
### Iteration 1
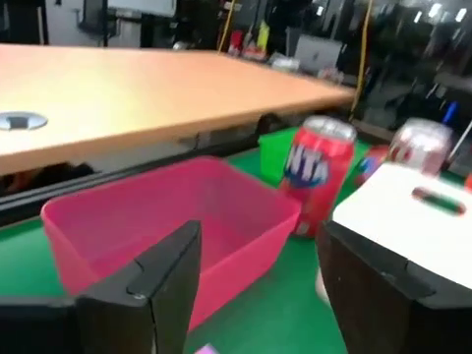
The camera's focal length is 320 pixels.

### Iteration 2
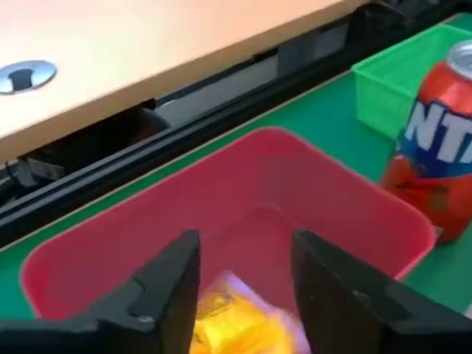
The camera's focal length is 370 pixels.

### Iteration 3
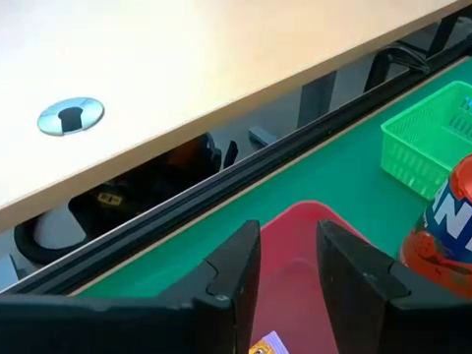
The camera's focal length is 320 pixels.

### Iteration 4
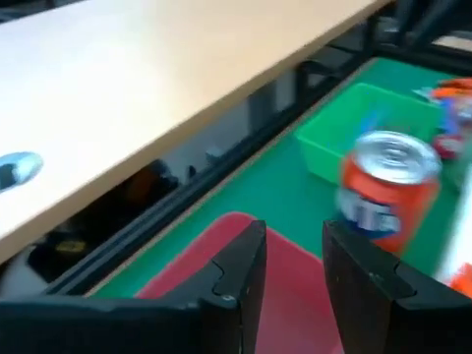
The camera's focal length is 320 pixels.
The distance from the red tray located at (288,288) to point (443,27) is two hundred sixty-nine millimetres.
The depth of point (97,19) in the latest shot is eight hundred thirteen millimetres.
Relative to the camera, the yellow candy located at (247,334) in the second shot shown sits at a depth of one hundred ninety-six millimetres.
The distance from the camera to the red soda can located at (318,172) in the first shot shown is three hundred twenty millimetres.
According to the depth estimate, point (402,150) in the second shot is two hundred fifty millimetres from the camera.
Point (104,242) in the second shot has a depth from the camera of two hundred six millimetres.
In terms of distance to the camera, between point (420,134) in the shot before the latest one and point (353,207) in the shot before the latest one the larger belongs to point (420,134) in the shot before the latest one.
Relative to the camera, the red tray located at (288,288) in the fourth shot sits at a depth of two hundred seventy-two millimetres.
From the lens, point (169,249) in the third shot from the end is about eighty-eight millimetres away.
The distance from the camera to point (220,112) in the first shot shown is six hundred seventy-two millimetres.
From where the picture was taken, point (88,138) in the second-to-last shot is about three hundred sixty-one millimetres away.
